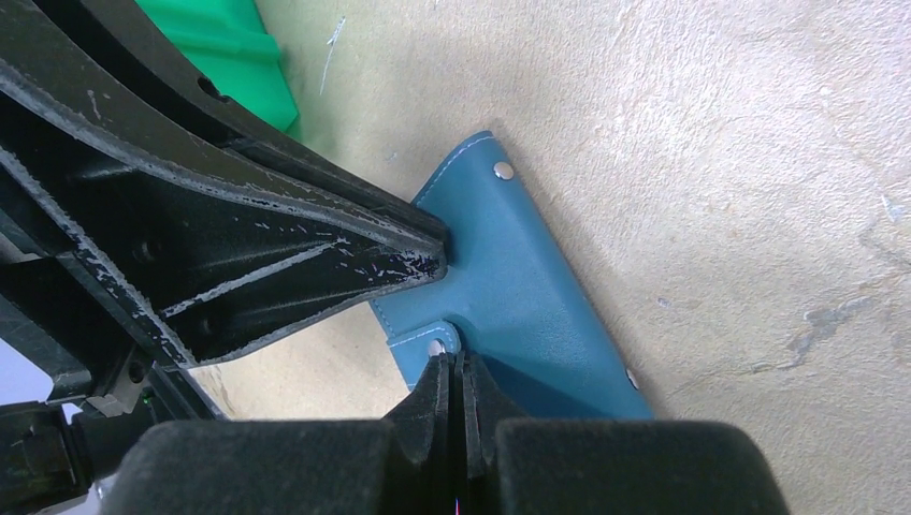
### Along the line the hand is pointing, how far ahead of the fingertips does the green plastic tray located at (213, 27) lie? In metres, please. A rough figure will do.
around 0.13 m

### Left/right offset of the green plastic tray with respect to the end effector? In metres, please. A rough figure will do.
left by 0.11 m

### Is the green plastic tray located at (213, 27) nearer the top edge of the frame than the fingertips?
yes

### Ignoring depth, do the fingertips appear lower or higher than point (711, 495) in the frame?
higher

